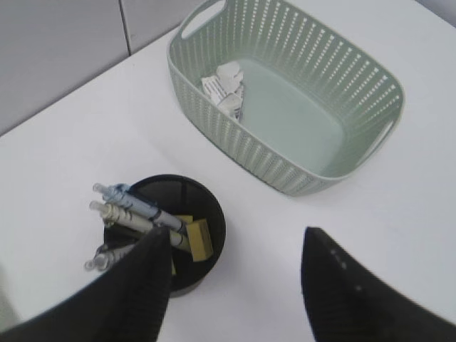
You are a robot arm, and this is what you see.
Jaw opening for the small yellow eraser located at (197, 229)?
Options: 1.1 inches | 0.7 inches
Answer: 0.7 inches
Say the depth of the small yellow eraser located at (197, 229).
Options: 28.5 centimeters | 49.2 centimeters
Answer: 28.5 centimeters
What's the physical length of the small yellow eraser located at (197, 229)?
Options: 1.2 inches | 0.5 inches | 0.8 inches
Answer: 1.2 inches
